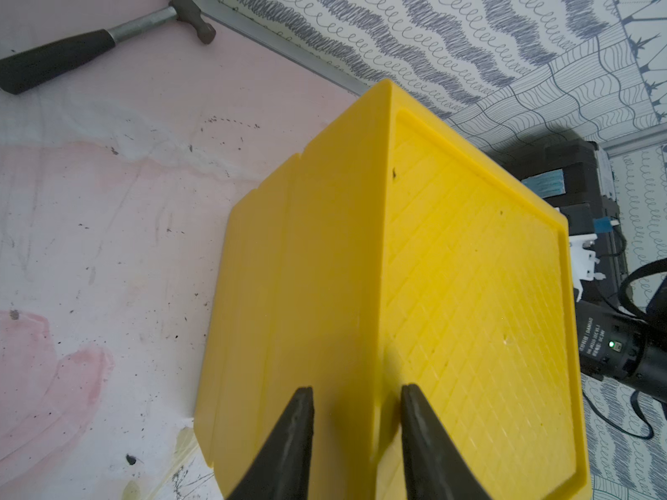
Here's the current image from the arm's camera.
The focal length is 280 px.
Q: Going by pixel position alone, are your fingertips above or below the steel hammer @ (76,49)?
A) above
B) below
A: B
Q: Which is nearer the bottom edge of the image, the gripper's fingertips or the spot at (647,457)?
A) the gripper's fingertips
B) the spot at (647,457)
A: B
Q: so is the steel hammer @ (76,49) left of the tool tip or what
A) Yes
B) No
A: A
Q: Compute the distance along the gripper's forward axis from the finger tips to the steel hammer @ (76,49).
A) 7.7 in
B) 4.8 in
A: A
